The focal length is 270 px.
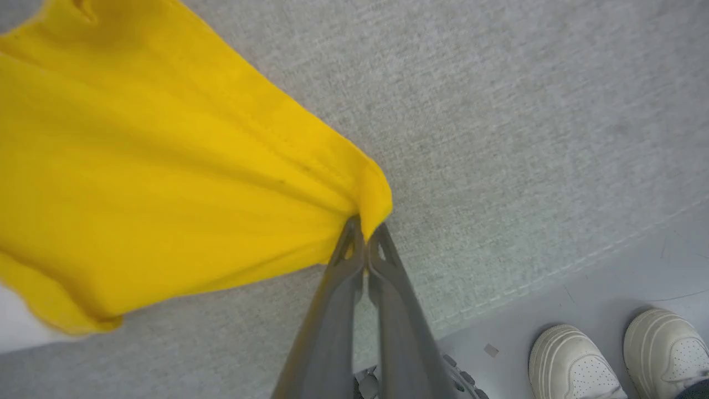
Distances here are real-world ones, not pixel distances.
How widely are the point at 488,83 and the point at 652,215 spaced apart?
82 mm

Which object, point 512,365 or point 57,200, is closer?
point 57,200

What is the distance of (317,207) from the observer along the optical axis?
0.097 metres

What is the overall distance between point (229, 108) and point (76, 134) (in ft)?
0.168

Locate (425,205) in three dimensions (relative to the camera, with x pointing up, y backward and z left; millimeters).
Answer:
(-2, -98, -25)

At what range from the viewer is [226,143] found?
0.088m

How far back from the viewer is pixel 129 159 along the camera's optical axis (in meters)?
0.088

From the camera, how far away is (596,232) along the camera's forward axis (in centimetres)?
10.0

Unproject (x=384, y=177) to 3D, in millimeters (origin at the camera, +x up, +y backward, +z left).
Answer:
(7, -95, -11)

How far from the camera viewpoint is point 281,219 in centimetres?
9.6

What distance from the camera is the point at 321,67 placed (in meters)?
0.087

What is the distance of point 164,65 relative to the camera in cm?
8.4

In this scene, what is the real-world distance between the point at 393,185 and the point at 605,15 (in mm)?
91

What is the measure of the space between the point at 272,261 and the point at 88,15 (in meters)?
0.096

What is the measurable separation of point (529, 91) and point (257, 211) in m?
0.101

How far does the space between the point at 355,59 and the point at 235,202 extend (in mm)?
62

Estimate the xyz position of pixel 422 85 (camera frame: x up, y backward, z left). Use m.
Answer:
(0.037, -0.089, -0.022)

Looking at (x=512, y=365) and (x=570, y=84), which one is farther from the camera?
(x=512, y=365)

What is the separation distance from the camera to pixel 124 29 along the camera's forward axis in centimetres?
8.0

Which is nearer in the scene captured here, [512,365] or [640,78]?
[640,78]

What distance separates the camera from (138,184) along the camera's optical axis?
0.090m
